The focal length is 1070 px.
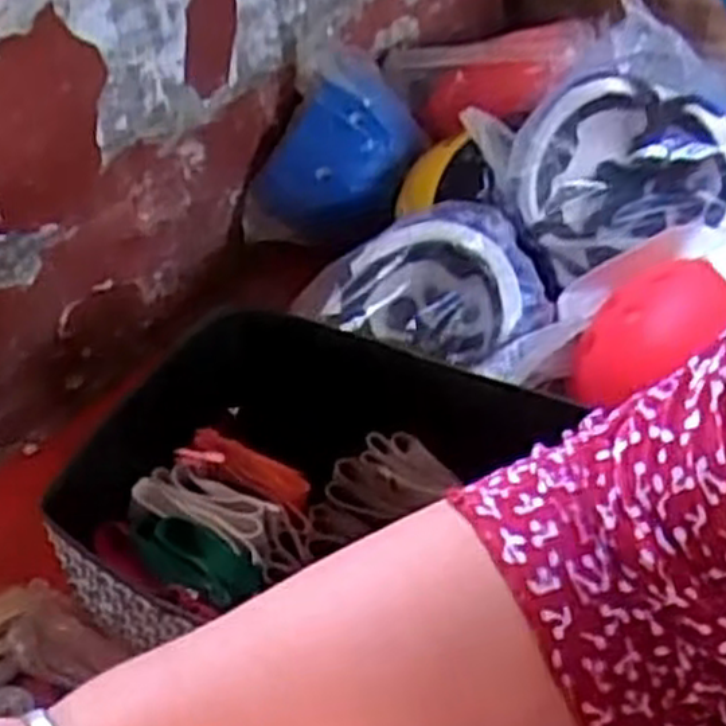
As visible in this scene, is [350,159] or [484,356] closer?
[484,356]

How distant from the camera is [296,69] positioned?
1297mm

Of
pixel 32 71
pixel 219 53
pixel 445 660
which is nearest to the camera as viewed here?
pixel 445 660

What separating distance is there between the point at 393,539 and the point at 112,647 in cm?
65.5

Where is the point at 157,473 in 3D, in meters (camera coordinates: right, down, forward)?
(-0.201, 0.109, 1.031)

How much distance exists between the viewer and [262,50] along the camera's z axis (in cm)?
125.2

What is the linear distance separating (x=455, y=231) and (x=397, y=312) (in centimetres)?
10.2

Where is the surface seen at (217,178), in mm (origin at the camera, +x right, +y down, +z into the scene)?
(-176, -221, 1274)

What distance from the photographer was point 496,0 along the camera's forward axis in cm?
153.1

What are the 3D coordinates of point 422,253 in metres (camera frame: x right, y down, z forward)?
(0.061, -0.113, 1.122)

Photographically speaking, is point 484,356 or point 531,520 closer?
point 531,520

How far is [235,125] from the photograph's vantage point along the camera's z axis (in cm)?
126.2

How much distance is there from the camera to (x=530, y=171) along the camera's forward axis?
117.2 centimetres

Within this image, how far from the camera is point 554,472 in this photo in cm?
36.3

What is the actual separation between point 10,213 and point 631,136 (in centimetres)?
67.4

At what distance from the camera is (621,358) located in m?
1.027

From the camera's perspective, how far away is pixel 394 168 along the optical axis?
1.278 m

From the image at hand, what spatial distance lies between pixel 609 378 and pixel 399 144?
0.389m

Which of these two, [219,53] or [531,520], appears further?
[219,53]

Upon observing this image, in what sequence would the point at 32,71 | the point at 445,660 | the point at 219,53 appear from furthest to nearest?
the point at 219,53 → the point at 32,71 → the point at 445,660

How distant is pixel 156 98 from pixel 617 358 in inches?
21.93

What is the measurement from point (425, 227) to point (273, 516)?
34.9cm

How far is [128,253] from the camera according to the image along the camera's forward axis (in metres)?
1.220
